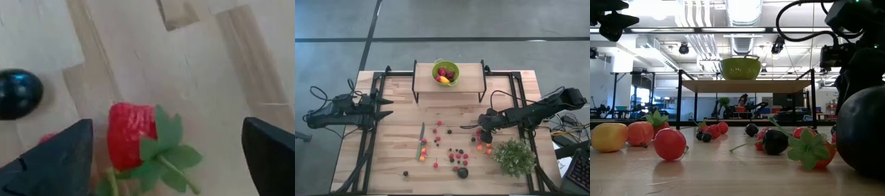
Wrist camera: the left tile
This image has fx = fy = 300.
fingertip centering move for the dark berry at column 15, row 94	6.9 cm to the left, 0.5 cm up
the strawberry at column 133, row 133 L/R of the fingertips	left
lens-to-dark berry at column 15, row 94 distance	13.3 cm
jaw tips to the strawberry at column 133, row 133 forward along the gripper's pointing direction	1.7 cm
